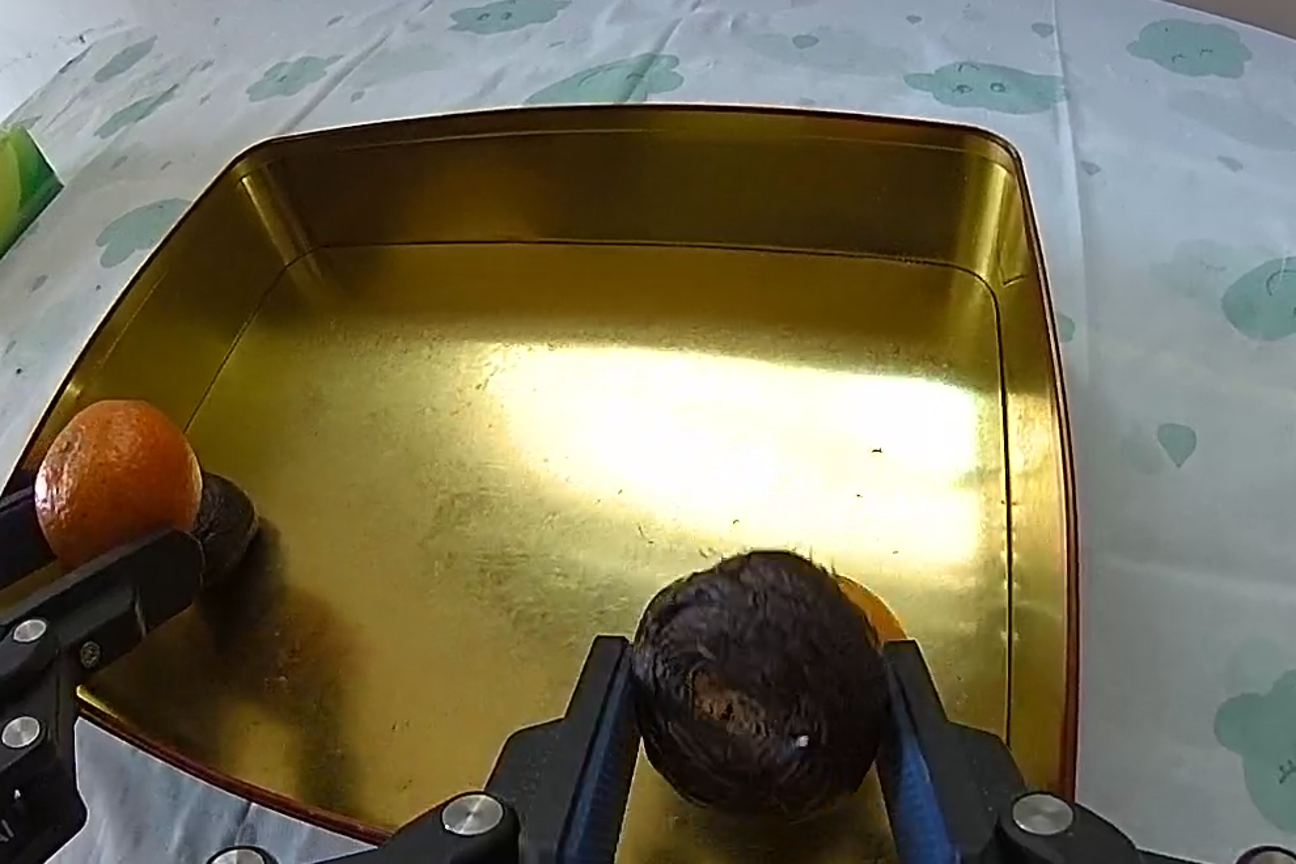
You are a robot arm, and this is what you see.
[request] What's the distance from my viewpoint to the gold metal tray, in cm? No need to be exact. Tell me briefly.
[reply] That's 21 cm.
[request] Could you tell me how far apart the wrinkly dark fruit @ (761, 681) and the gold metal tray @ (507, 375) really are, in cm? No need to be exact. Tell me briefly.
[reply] 14 cm or so.
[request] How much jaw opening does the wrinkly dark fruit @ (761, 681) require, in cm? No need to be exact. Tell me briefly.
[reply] That'd be about 3 cm.
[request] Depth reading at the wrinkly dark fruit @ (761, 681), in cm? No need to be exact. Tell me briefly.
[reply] I'd say 10 cm.
